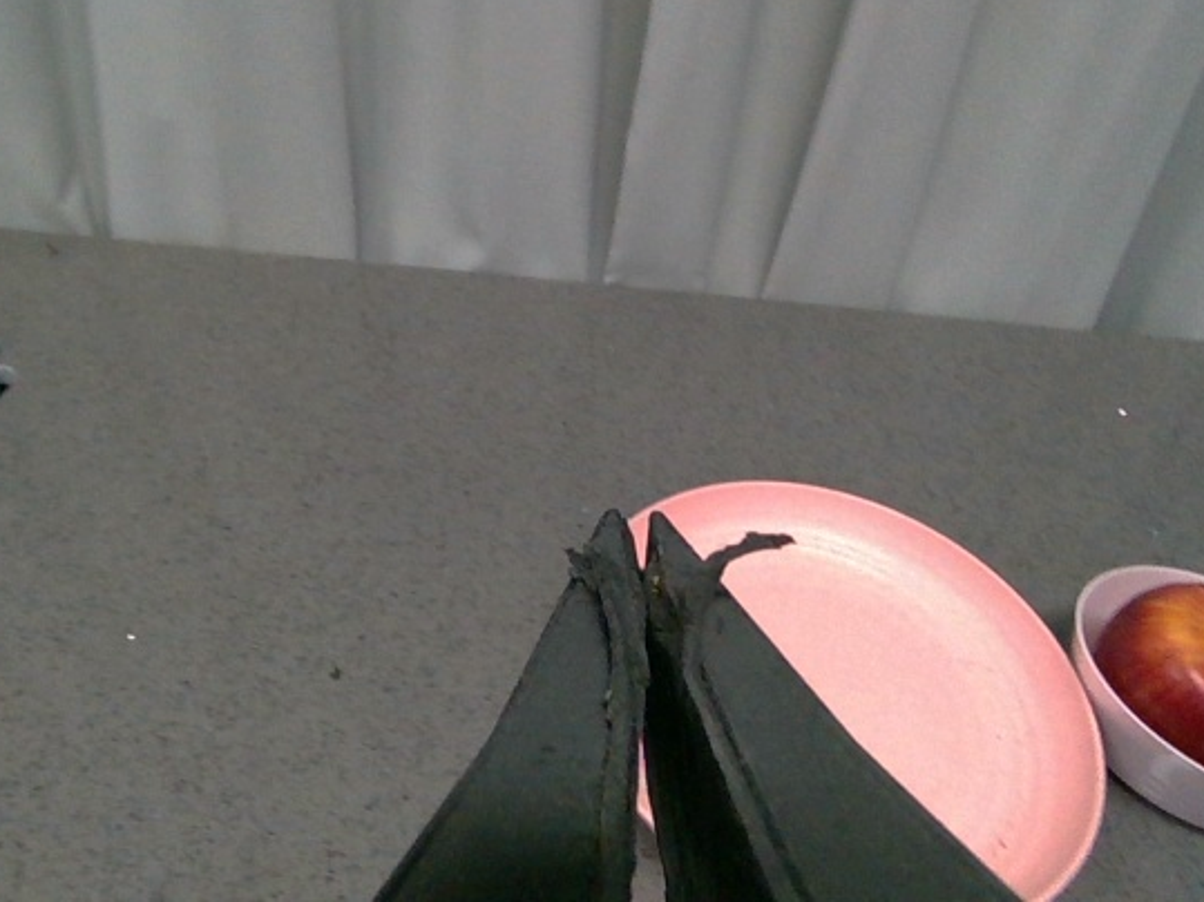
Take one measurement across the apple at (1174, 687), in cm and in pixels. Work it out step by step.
Physical span ≈ 6.6 cm
Edge pixels: (1174, 586), (1174, 744)
Span in the image = 744 - 586 = 158 px
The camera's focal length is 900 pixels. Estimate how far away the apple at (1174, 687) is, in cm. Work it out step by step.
Distance = focal length * physical span / span in the image = 900 * 6.6 / 158 = 37.6 cm
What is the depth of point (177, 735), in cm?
37.3
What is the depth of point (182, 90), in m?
0.65
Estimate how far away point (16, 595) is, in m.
0.43
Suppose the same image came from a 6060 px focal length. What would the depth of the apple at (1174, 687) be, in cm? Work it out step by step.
Distance = focal length * physical span / span in the image = 6060 * 6.6 / 158 = 253.1 cm
